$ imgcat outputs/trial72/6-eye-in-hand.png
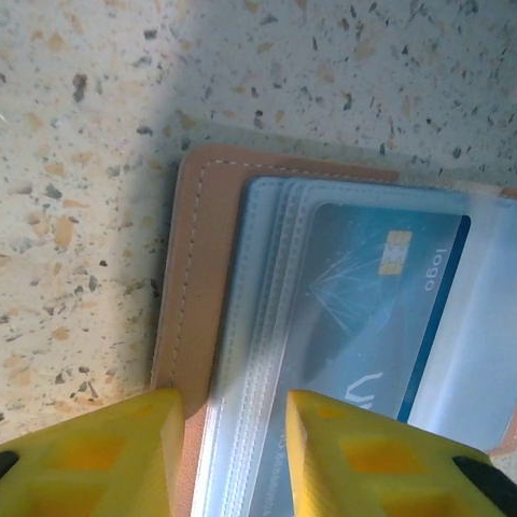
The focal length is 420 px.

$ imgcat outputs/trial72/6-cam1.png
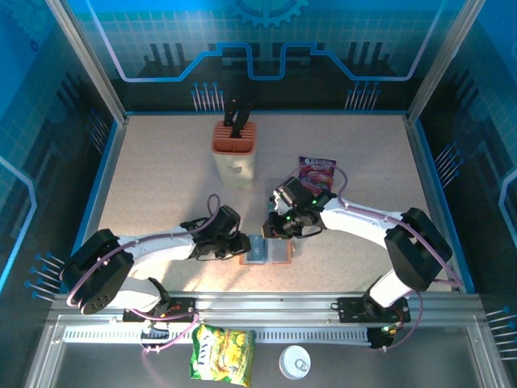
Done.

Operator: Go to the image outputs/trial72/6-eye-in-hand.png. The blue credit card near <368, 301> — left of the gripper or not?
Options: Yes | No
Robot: No
